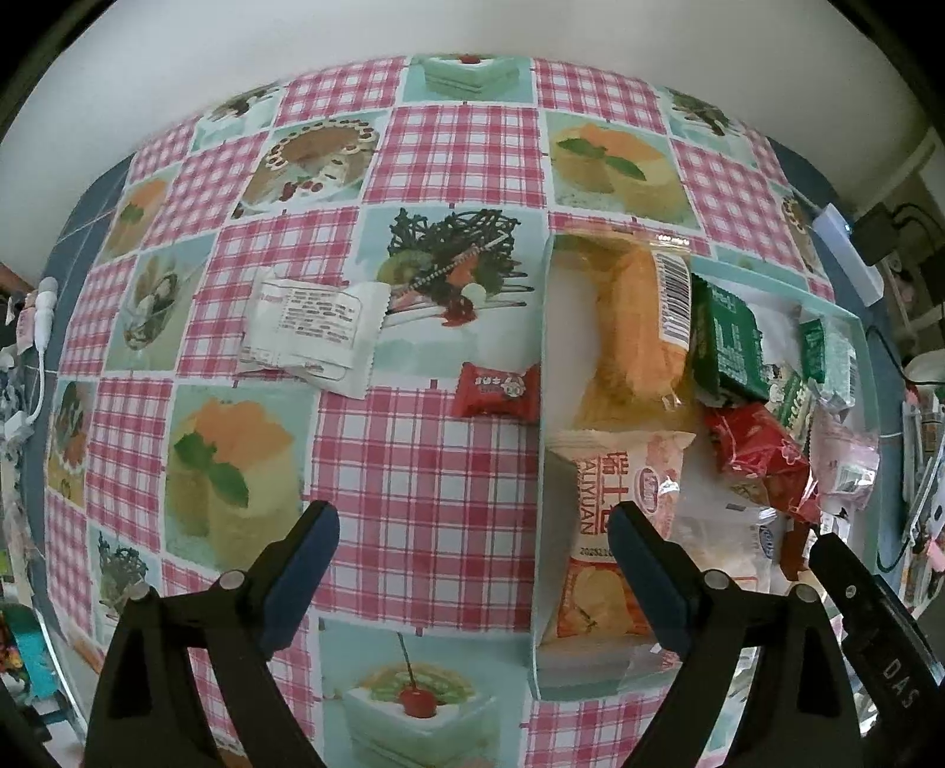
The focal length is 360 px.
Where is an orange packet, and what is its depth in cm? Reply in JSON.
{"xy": [618, 468], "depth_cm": 13.2}
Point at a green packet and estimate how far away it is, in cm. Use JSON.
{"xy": [726, 355], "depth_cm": 14.7}
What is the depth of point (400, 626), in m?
0.159
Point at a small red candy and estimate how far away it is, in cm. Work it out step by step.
Position in the image: (487, 390)
Opposite edges: (456, 391), (539, 393)
Size in pixels = sqrt((539 - 456)**2 + (393 - 391)**2) = 83 px
Actual size ~ 4.1 cm
Distance = focal length * actual size / size in pixels = 360 * 4.1 / 83 = 17.8 cm
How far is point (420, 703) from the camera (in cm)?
14.7
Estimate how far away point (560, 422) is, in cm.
17.0
